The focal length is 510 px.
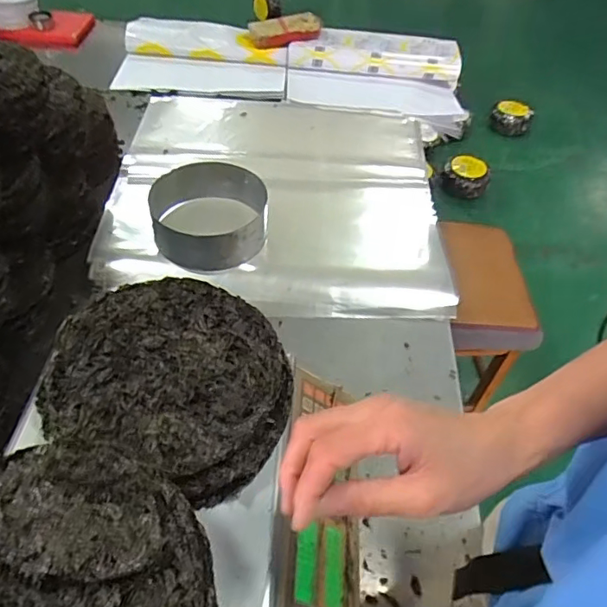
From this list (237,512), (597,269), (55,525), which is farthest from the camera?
(597,269)

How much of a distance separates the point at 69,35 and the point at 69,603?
4.938ft

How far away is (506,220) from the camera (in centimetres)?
164.3

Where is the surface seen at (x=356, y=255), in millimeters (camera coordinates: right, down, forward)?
(88, -80, 848)

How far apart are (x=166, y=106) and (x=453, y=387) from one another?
2.776 feet

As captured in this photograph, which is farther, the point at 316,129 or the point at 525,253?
the point at 525,253

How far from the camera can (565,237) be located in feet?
5.34

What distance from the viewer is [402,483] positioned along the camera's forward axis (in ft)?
0.91

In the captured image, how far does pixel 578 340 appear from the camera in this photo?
4.881 feet

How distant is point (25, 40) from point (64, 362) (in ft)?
4.39

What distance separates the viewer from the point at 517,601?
1.241ft

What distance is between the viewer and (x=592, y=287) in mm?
1495

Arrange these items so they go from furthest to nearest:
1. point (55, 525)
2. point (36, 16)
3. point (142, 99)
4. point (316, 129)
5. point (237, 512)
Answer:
point (36, 16)
point (142, 99)
point (316, 129)
point (237, 512)
point (55, 525)

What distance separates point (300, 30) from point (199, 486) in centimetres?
121.2

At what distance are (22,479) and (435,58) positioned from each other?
1.24 m

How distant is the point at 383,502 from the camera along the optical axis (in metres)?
0.27

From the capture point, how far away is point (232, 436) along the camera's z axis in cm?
39.1

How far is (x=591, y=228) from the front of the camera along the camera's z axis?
1606 mm

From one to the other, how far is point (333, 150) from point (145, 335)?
0.67m

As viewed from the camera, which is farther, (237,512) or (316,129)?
(316,129)

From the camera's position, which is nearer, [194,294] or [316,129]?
[194,294]

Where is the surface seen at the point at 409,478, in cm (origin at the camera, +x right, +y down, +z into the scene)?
(5.7, 9.4, 27.6)

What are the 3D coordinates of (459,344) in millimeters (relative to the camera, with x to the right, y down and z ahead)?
(292, 77, 956)
